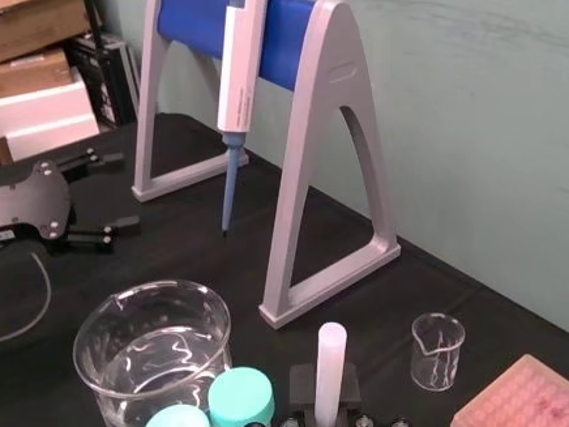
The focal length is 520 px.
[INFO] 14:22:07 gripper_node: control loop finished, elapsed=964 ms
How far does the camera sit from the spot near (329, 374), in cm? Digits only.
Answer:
14.6
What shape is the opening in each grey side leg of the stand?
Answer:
The opening is roughly triangular with rounded corners.
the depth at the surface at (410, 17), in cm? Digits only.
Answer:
75.5
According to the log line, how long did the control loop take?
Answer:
964 ms
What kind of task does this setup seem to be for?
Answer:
Lab work with liquids
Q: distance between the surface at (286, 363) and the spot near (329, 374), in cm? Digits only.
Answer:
30.4
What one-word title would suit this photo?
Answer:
Laboratory
